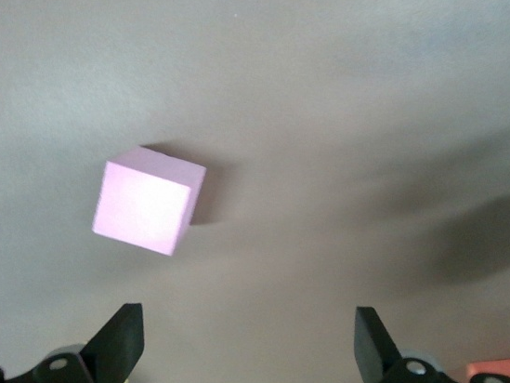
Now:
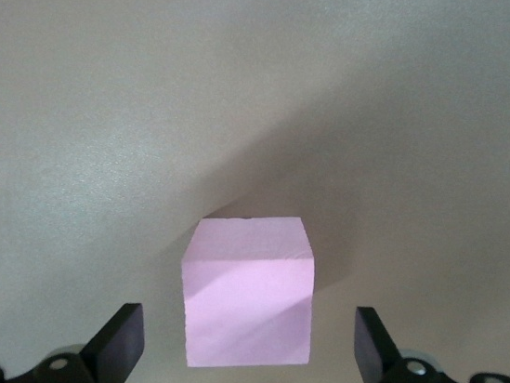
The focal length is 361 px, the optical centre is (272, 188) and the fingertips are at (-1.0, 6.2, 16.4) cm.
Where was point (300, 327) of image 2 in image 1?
[170, 229]
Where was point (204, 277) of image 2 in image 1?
[119, 176]
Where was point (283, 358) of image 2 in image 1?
[154, 246]
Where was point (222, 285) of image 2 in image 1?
[129, 185]
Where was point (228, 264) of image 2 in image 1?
[137, 173]
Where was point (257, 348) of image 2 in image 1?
[140, 234]
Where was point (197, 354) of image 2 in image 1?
[99, 224]
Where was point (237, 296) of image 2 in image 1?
[136, 195]
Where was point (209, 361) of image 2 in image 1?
[106, 231]
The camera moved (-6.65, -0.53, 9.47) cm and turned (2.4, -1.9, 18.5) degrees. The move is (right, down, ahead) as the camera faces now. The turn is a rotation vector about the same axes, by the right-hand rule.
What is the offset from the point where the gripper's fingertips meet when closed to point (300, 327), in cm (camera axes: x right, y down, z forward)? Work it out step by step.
Same point in image 1: (170, 229)
Lens distortion: small
Corrected for the turn = (170, 229) rotated by (-2.4, 1.9, -18.5) degrees = (203, 272)
Disparity in x = 203 - 300 = -97 px
Pixels from centre = 203 - 272 = -69 px
Depth = (focal length · move right - pixels from centre · move ahead) / disparity = (361 · (-6.65) - (-69) · 9.47) / (-97) = (-2400.65 - (-653.43)) / (-97) = -1747.22 / (-97) = 18.0 cm
Right of the camera = (x - centre x) · depth / focal length = (300 - 272) · 18.0 / 361 = 1.4 cm
Down from the camera = (y - centre y) · depth / focal length = (327 - 188) · 18.0 / 361 = 6.9 cm
Offset = (right, down, depth) - fingertips = (1.4, 6.9, 18.0) - (-1.0, 6.2, 16.4) = (2.4, 0.7, 1.6) cm
Between the fingers? no
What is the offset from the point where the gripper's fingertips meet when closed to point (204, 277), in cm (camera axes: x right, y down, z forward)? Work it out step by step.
Same point in image 1: (119, 176)
Lens distortion: small
Corrected for the turn = (119, 176) rotated by (-2.4, 1.9, -18.5) degrees = (139, 238)
Disparity in x = 139 - 204 = -65 px
Pixels from centre = 139 - 272 = -133 px
Depth = (focal length · move right - pixels from centre · move ahead) / disparity = (361 · (-6.65) - (-133) · 9.47) / (-65) = (-2400.65 - (-1259.51)) / (-65) = -1141.14 / (-65) = 17.6 cm
Right of the camera = (x - centre x) · depth / focal length = (204 - 272) · 17.6 / 361 = -3.3 cm
Down from the camera = (y - centre y) · depth / focal length = (277 - 188) · 17.6 / 361 = 4.3 cm
Offset = (right, down, depth) - fingertips = (-3.3, 4.3, 17.6) - (-1.0, 6.2, 16.4) = (-2.3, -1.9, 1.2) cm
Between the fingers? no
